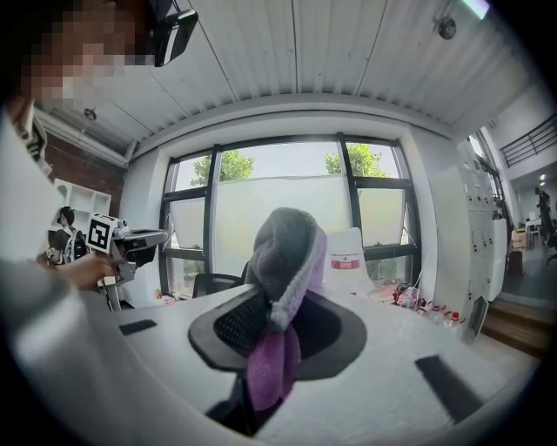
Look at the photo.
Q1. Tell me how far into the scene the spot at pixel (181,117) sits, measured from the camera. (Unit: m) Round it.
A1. 1.30 meters

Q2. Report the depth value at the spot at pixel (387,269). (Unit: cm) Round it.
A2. 132 centimeters

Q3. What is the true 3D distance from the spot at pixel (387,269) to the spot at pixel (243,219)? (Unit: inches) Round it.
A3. 75 inches

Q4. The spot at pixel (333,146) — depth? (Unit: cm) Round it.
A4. 155 centimeters

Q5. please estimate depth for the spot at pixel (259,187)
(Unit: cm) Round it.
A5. 156 centimeters

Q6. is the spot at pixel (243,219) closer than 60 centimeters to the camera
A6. nope

